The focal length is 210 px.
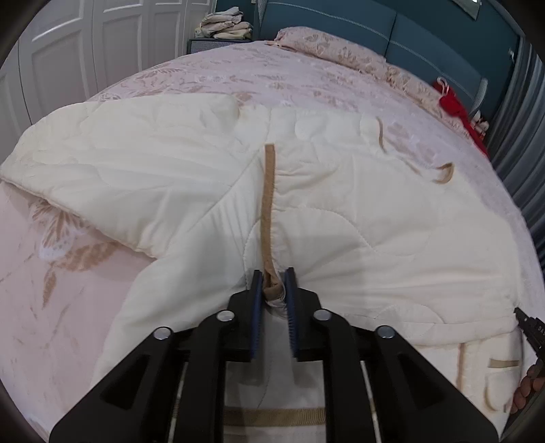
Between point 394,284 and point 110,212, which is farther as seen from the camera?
point 394,284

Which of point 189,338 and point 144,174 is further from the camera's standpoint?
point 144,174

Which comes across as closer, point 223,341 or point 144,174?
point 223,341

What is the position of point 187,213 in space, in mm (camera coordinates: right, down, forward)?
(-48, -5, 111)

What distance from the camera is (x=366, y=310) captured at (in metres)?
0.108

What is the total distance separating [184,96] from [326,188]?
17.5 cm

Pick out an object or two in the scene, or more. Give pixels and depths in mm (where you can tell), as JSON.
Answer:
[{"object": "cream quilted garment", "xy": [340, 222], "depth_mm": 123}, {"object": "tan strap", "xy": [267, 204], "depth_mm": 123}, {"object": "bedspread", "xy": [68, 306]}]

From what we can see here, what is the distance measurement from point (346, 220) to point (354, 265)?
0.092ft

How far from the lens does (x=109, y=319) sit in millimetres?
84

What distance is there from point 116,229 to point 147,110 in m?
0.141

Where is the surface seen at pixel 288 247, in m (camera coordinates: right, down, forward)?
(0.009, 0.014, 0.118)

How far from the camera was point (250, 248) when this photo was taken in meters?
0.118

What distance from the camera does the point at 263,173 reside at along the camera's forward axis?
13.3cm

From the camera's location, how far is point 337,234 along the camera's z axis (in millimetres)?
121

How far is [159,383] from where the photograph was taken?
0.041m

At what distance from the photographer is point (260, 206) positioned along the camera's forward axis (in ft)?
0.418

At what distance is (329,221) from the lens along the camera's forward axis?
0.123 meters

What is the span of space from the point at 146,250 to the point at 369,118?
0.943 feet
